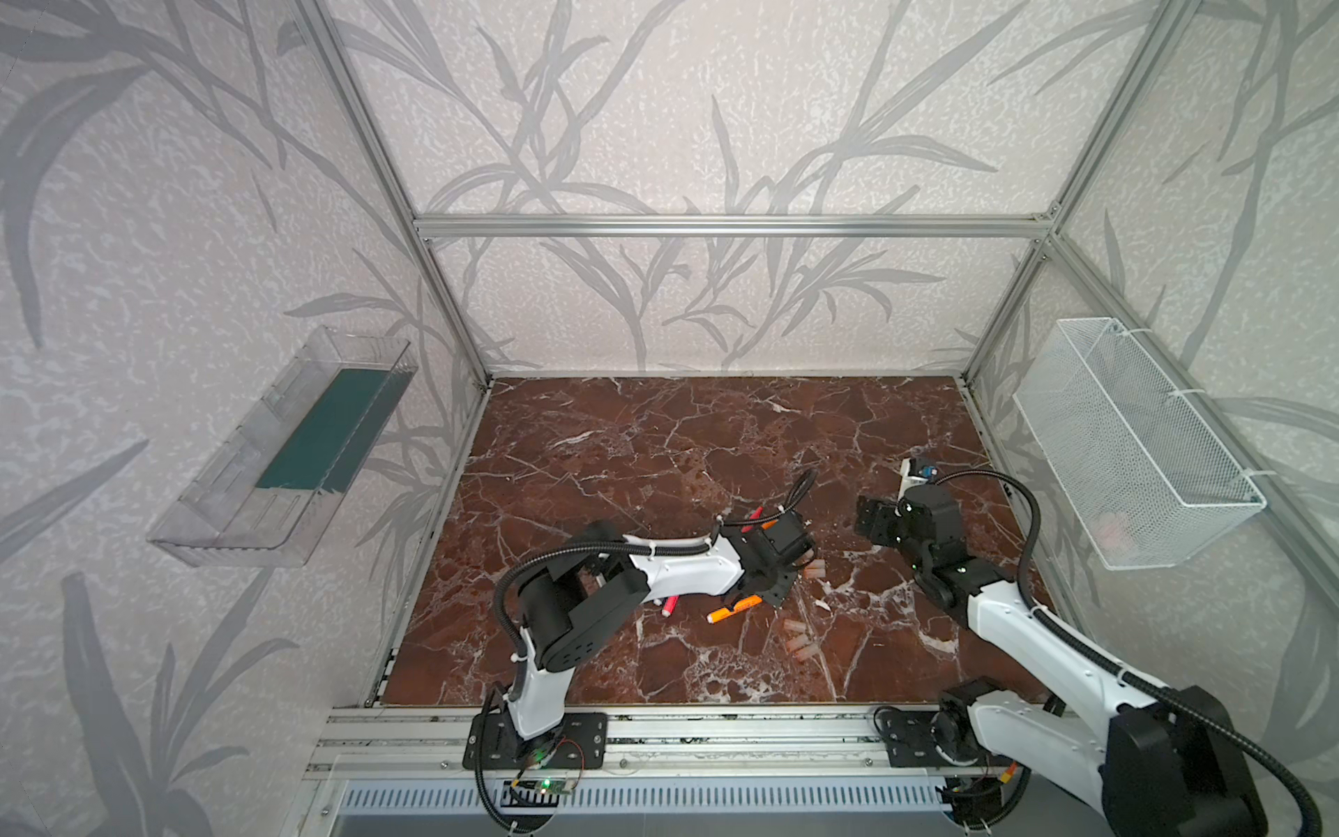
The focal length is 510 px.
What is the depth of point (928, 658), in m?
0.834
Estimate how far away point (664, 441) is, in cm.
111.5
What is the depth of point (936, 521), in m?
0.645
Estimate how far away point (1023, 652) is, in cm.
53.4
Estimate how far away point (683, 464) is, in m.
1.080
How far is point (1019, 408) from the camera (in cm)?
91.7
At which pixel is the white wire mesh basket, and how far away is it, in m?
(1136, 492), 0.785 m
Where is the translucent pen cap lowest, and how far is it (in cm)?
(800, 644), 83.9 cm
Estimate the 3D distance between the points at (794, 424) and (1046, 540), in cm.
54.4
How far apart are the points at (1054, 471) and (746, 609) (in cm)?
55.1
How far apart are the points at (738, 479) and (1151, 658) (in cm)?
71.1
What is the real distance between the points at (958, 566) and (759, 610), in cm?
36.1
